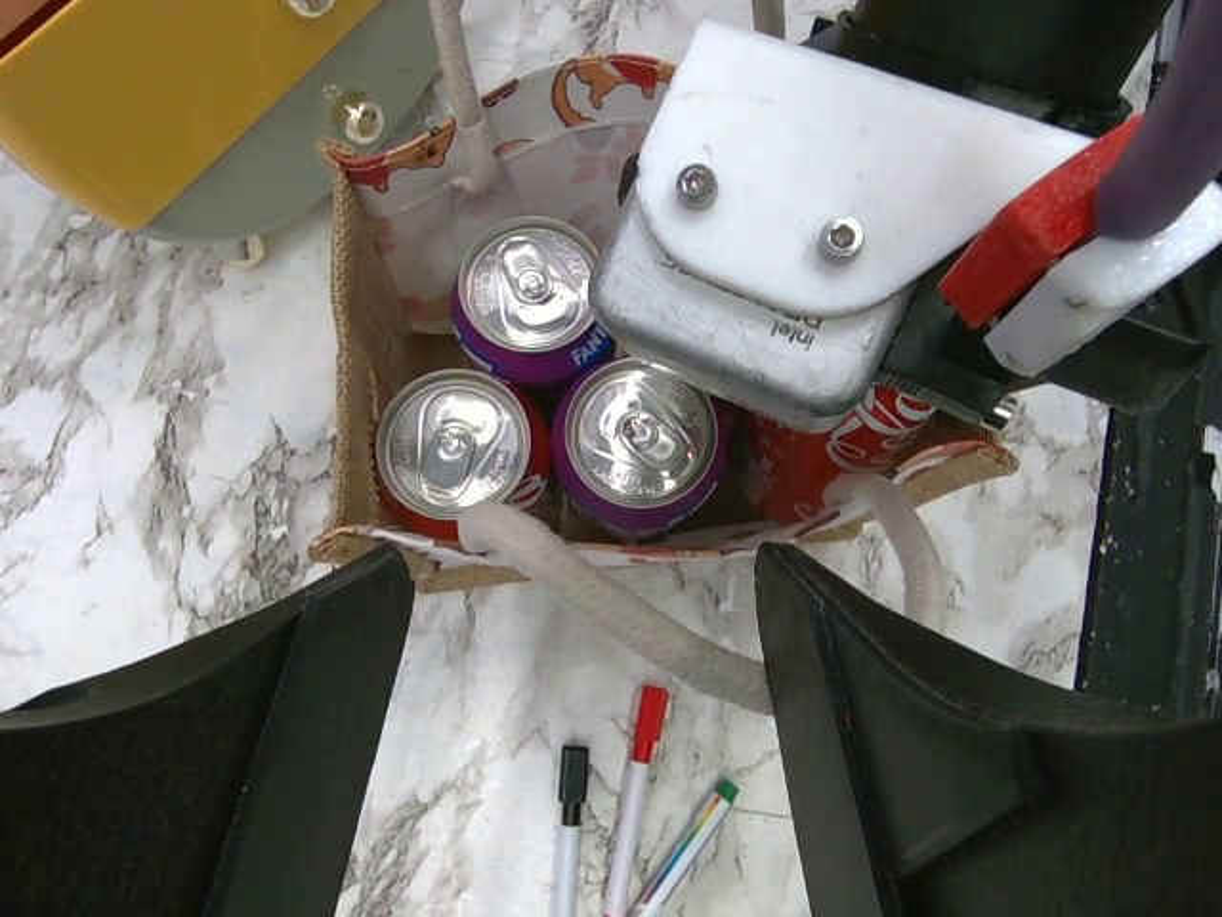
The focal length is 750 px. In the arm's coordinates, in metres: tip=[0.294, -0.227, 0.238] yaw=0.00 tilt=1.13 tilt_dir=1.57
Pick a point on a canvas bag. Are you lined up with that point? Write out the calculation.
Canvas bag: at (541, 148)
Where the gripper would land if it went straight down: (582, 565)
Error right in the picture ≈ -0.021 m
Error up in the picture ≈ 0.172 m
Picture right, in the arm's axes = (cos(yaw), sin(yaw)) = (cos(0.00), sin(0.00)) = (1.000, 0.000)
Picture up, in the arm's axes = (-sin(yaw), cos(yaw)) = (0.000, 1.000)
Move = error right × picture right + error up × picture up = -0.021 × (1.000, 0.000) + 0.172 × (0.000, 1.000) = (-0.021, 0.172) m
New position = tip + move = (0.294, -0.227) + (-0.021, 0.172) = (0.273, -0.055) m
Distance to move = √((-0.021)² + 0.172²) = 0.173 m
Lined up (within 0.02 m)? 0.173 ≥ 0.02, so no
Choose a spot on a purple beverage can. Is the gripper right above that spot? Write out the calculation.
Purple beverage can: at (638, 438)
Where the gripper would land if it went straight down: (582, 565)
Error right in the picture ≈ 0.016 m
Error up in the picture ≈ 0.058 m
Picture right, in the arm's axes = (cos(yaw), sin(yaw)) = (cos(0.00), sin(0.00)) = (1.000, 0.000)
Picture up, in the arm's axes = (-sin(yaw), cos(yaw)) = (0.000, 1.000)
Move = error right × picture right + error up × picture up = 0.016 × (1.000, 0.000) + 0.058 × (0.000, 1.000) = (0.016, 0.058) m
New position = tip + move = (0.294, -0.227) + (0.016, 0.058) = (0.310, -0.169) m
Distance to move = √(0.016² + 0.058²) = 0.060 m
Lined up (within 0.02 m)? 0.060 ≥ 0.02, so no
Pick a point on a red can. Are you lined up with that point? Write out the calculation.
Red can: at (787, 467)
Where the gripper would land if it went straight down: (582, 565)
Error right in the picture ≈ 0.068 m
Error up in the picture ≈ 0.048 m
Picture right, in the arm's axes = (cos(yaw), sin(yaw)) = (cos(0.00), sin(0.00)) = (1.000, 0.000)
Picture up, in the arm's axes = (-sin(yaw), cos(yaw)) = (0.000, 1.000)
Move = error right × picture right + error up × picture up = 0.068 × (1.000, 0.000) + 0.048 × (0.000, 1.000) = (0.068, 0.048) m
New position = tip + move = (0.294, -0.227) + (0.068, 0.048) = (0.362, -0.179) m
Distance to move = √(0.068² + 0.048²) = 0.083 m
Lined up (within 0.02 m)? 0.083 ≥ 0.02, so no
